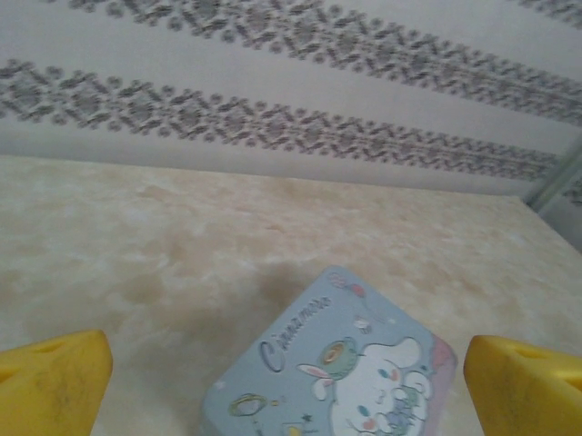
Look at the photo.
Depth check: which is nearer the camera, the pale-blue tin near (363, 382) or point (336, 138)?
The pale-blue tin near (363, 382)
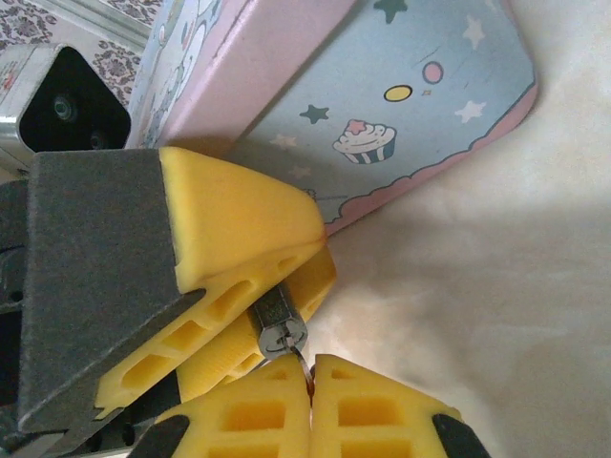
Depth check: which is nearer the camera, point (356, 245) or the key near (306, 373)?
The key near (306, 373)
